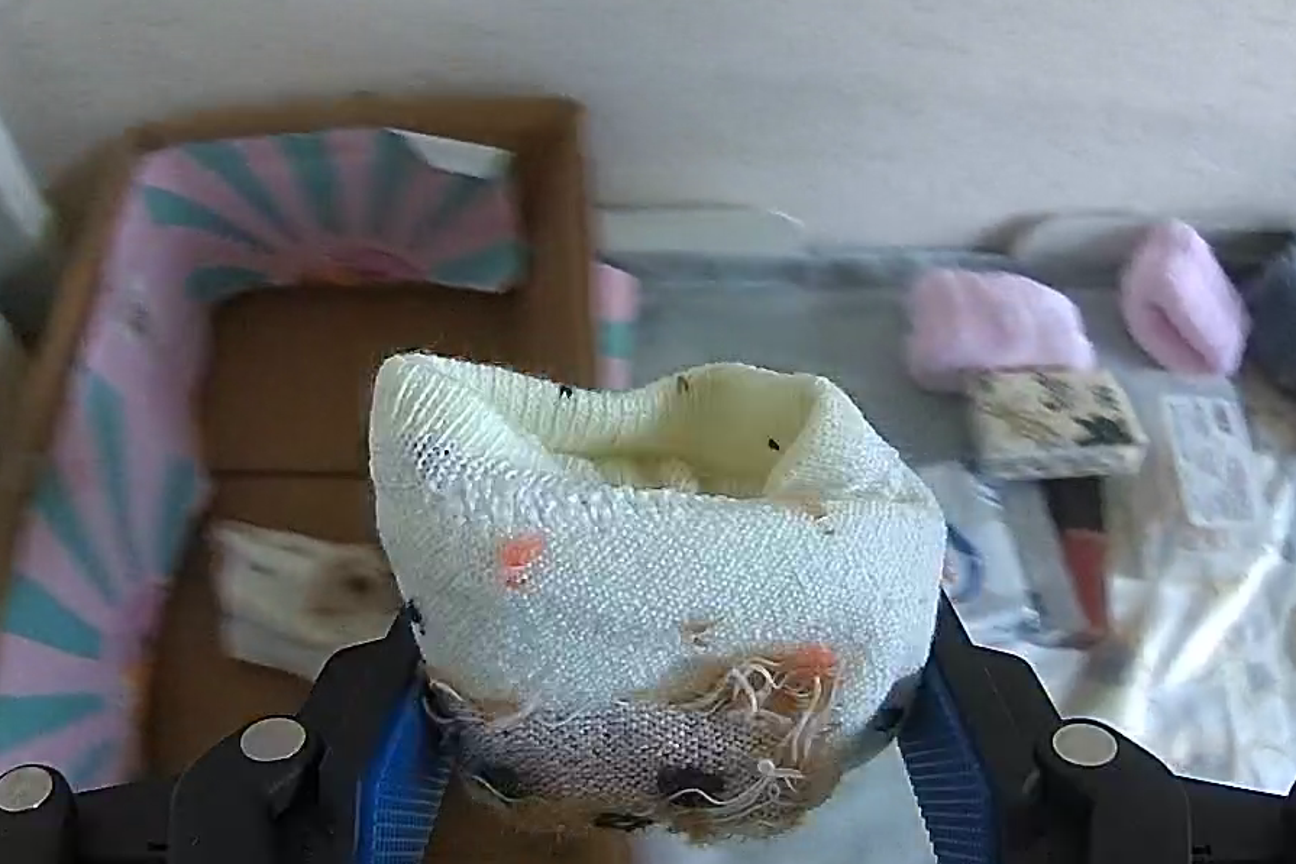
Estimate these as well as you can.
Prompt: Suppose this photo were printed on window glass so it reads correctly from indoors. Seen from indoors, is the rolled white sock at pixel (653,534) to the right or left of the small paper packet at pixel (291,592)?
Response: right

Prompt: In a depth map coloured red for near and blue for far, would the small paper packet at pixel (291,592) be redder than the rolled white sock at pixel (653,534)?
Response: no

